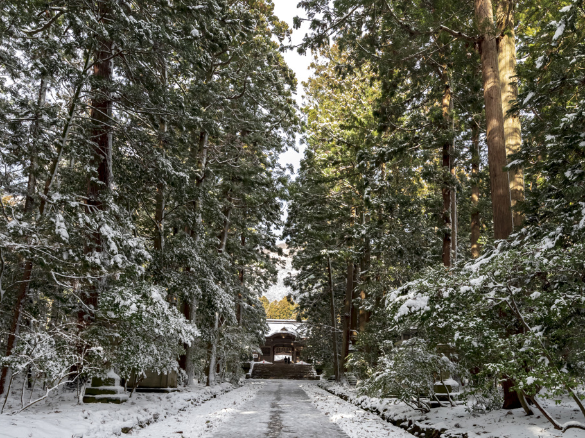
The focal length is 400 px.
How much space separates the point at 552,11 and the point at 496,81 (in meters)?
3.22

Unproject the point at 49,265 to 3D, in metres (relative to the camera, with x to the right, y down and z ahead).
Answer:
(-4.66, 0.90, 7.86)

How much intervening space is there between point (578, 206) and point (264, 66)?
1165 cm

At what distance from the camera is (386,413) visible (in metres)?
10.3

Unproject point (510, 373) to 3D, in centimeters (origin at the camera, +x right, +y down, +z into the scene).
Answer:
(285, 202, 513)

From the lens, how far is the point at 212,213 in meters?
14.9

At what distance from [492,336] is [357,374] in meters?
12.9

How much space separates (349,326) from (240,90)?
12.8 metres

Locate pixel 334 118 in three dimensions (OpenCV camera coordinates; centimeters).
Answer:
(234, -563, 2226)

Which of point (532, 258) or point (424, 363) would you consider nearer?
point (532, 258)

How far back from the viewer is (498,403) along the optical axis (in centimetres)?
784

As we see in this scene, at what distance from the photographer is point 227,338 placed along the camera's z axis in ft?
63.8

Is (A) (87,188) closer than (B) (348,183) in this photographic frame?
Yes

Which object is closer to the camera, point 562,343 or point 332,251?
point 562,343

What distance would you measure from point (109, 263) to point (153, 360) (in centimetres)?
241

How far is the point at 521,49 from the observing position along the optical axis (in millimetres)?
14330

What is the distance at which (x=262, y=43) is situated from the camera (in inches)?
594

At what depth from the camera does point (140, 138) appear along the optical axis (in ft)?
35.1

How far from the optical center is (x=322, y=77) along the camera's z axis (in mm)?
23953

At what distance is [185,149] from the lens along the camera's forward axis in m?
12.5

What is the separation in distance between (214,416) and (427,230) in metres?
11.7

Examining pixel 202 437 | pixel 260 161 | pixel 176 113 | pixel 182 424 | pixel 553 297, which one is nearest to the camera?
pixel 553 297

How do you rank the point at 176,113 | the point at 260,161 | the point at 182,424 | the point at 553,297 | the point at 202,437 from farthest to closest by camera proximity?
the point at 260,161 → the point at 176,113 → the point at 182,424 → the point at 202,437 → the point at 553,297
